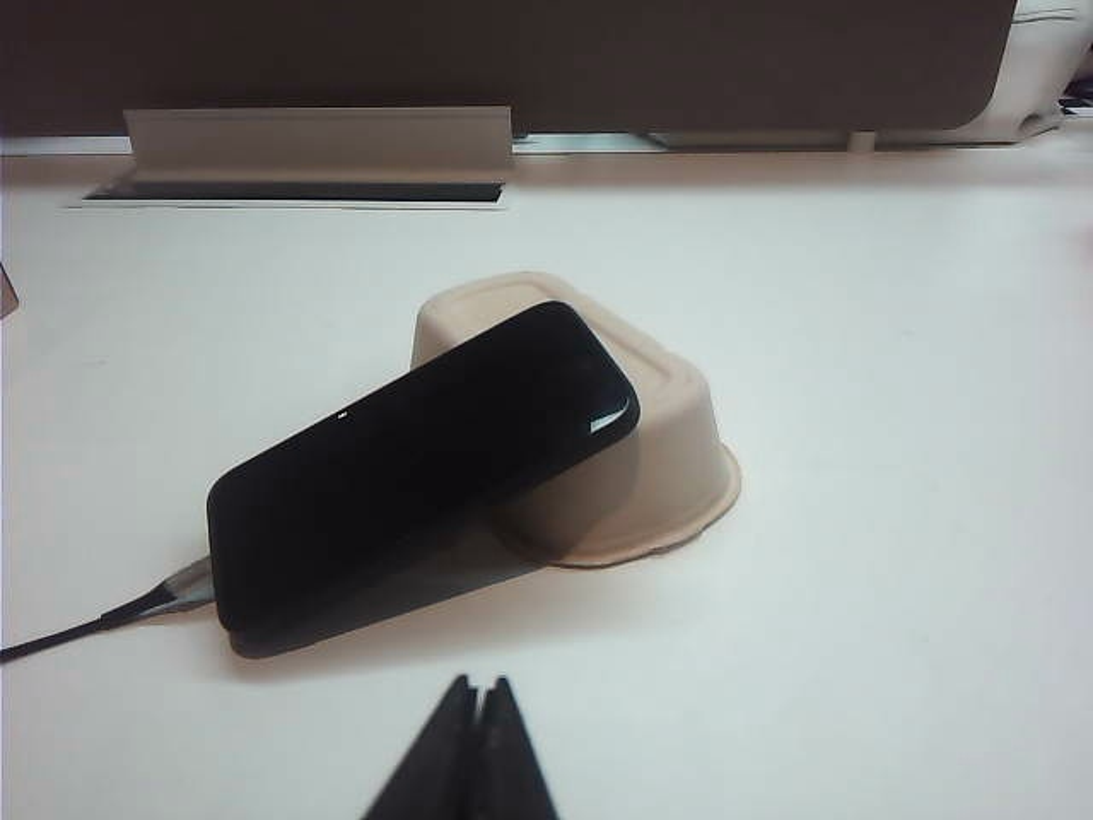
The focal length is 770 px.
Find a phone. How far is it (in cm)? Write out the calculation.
Location: (335, 511)
Opposite edges: (214, 583), (613, 362)
Span in the image = sqrt((613 - 214)**2 + (583 - 362)**2) = 456 px
Physical span ~ 16.2 cm
Depth = focal length * physical span / span in the image = 770 * 16.2 / 456 = 27.4 cm
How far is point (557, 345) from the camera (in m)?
0.298
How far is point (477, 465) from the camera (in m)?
0.269
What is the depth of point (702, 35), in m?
0.657
